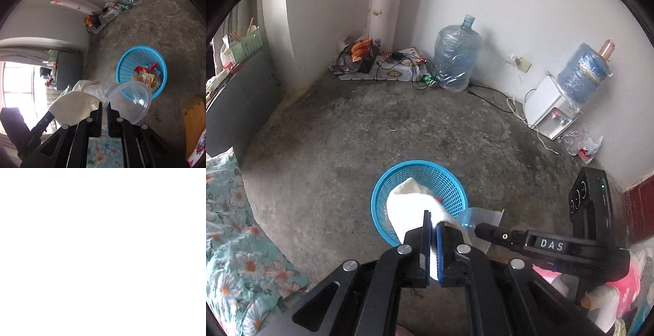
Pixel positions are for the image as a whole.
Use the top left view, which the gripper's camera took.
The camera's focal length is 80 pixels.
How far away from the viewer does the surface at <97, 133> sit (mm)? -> about 64 mm
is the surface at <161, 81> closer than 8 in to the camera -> no
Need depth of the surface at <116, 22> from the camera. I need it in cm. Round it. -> about 65 cm
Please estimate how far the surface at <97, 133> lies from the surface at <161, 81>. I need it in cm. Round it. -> about 38 cm
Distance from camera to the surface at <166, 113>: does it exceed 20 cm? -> yes
